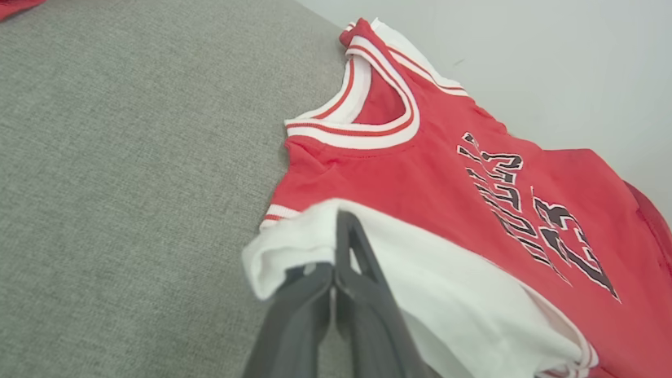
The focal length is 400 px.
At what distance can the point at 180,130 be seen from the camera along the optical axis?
0.198 metres

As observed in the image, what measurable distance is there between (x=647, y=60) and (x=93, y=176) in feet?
2.561

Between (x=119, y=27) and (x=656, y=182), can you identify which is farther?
(x=656, y=182)

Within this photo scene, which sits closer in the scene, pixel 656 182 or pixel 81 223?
pixel 81 223

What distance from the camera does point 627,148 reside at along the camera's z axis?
28.58 inches

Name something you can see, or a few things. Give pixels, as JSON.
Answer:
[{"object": "white sleeve", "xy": [445, 309]}]

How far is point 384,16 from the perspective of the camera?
0.613m

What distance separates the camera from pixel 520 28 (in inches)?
24.29

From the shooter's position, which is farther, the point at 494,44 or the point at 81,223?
the point at 494,44

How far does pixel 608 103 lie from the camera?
0.678 metres

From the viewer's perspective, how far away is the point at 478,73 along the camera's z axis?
66.2 centimetres

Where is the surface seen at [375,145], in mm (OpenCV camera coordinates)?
(25, -29, 263)

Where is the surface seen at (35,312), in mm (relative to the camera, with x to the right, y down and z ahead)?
(-104, 43, 126)

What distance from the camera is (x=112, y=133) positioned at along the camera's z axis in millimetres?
178

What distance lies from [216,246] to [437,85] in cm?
29.2

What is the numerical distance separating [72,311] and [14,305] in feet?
0.059

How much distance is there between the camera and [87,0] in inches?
8.97

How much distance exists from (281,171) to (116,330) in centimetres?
11.2
